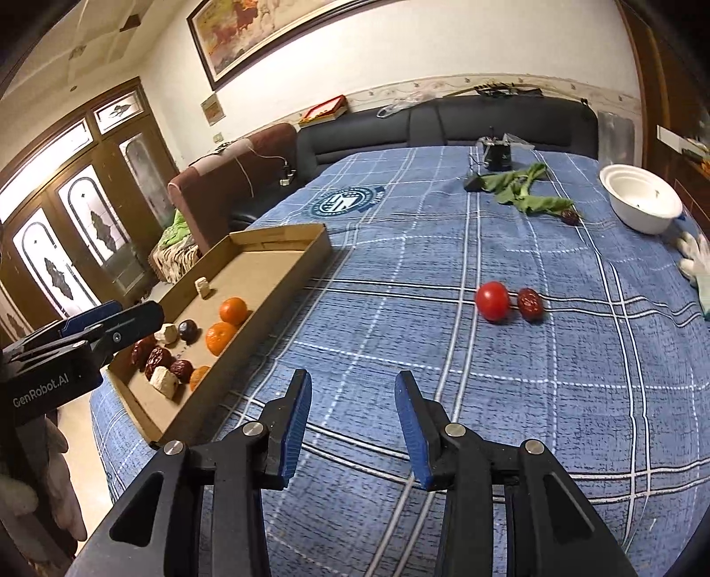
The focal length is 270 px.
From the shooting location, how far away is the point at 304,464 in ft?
0.523

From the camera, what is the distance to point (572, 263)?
210mm

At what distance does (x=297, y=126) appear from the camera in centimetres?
167.3

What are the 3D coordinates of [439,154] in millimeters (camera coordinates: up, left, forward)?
(359, -208, 547)

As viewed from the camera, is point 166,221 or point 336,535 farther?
point 166,221

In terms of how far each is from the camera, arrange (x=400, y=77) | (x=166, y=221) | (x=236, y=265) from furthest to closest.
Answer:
1. (x=166, y=221)
2. (x=400, y=77)
3. (x=236, y=265)

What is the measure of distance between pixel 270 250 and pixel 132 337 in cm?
30.6

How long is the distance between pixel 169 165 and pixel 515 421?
388.6 centimetres

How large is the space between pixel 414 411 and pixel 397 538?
9.7cm

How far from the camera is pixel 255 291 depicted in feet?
1.061

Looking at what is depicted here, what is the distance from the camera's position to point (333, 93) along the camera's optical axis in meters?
1.387

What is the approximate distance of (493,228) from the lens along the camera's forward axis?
28.4 cm

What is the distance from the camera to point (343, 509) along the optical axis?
131 mm

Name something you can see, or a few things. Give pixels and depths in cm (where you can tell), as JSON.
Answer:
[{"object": "dark round fruit", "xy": [187, 329], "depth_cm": 28.0}, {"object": "small dark box", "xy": [497, 156], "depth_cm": 39.4}, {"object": "white glove", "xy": [699, 266]}, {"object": "red tomato", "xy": [493, 301], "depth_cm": 19.2}, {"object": "red date", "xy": [530, 303], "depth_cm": 18.3}, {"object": "shallow cardboard tray", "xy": [284, 284], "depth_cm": 26.8}]

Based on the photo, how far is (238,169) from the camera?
4.679 ft

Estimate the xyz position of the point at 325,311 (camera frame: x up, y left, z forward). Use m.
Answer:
(-0.005, 0.026, 0.267)

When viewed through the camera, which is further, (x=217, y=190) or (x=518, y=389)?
(x=217, y=190)

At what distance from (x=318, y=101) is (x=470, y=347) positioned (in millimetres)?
1944
